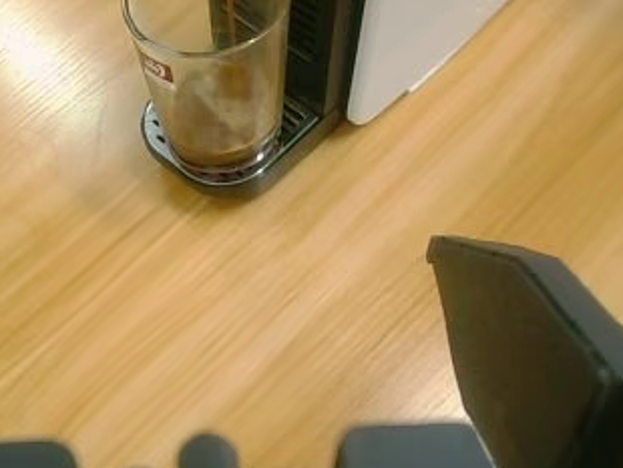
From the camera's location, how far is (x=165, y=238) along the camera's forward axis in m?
0.324

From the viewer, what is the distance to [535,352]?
93mm

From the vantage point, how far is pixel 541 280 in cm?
9.7

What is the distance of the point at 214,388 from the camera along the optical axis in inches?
11.12

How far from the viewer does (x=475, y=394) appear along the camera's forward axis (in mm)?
107

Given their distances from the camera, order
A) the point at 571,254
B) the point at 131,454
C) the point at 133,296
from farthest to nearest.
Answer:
the point at 571,254 → the point at 133,296 → the point at 131,454

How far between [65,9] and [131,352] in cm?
25.8

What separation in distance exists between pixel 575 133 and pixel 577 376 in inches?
12.40

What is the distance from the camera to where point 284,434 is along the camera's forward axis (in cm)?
27.3

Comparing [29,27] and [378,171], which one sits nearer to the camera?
[378,171]

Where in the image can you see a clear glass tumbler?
(208, 55)

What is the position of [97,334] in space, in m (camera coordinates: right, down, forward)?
(-0.110, 0.051, 0.292)

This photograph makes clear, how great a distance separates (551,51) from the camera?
40.1 cm

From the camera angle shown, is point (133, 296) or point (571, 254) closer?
point (133, 296)

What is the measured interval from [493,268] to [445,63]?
0.308m

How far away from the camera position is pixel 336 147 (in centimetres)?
35.9

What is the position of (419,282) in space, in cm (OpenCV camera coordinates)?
(5.4, 2.5, 31.8)
